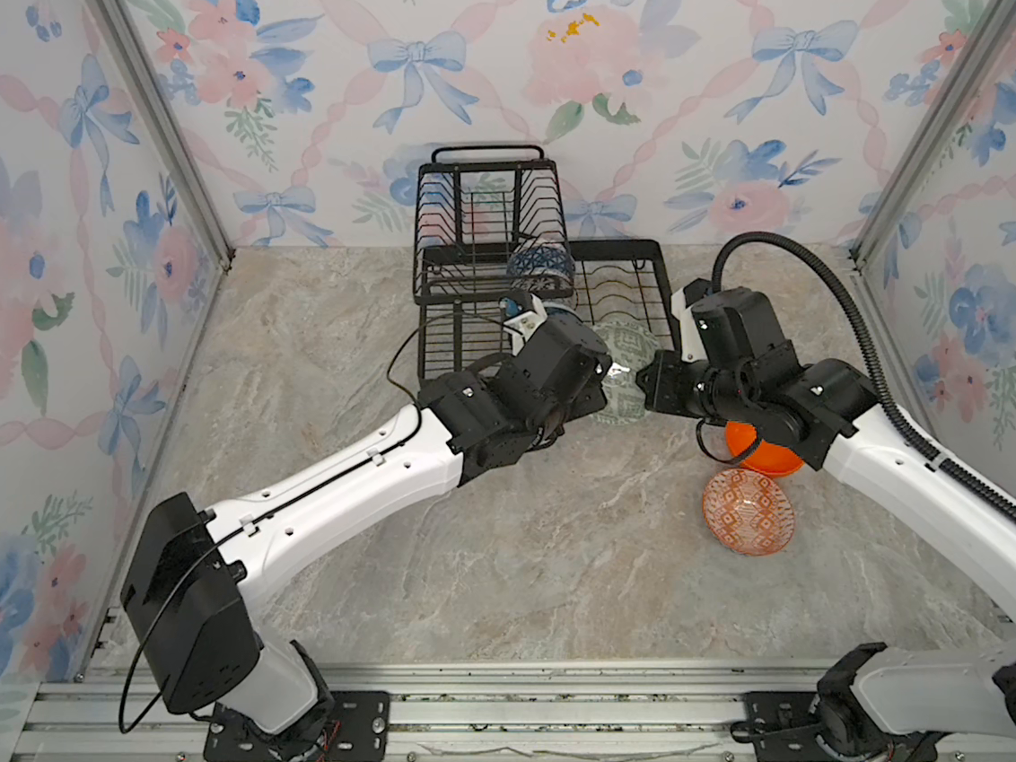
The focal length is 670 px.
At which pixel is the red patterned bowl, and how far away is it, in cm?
(748, 512), 90.4 cm
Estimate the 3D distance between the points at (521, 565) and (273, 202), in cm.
75.0
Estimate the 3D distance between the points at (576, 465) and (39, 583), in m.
0.676
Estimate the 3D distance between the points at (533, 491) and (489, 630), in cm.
19.1
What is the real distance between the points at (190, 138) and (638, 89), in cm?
71.1
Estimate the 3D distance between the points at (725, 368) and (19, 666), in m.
0.830
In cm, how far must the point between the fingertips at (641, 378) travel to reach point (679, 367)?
10.3
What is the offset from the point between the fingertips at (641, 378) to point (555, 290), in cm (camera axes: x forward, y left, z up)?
4.7, 9.9, 10.7
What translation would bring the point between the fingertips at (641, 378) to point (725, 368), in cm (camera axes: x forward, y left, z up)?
-19.0, -3.8, 2.5
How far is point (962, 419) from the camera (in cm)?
100.6
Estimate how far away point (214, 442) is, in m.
0.984
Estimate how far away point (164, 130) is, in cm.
102.4
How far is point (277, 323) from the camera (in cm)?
112.6
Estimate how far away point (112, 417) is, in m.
0.926
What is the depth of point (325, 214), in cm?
120.7
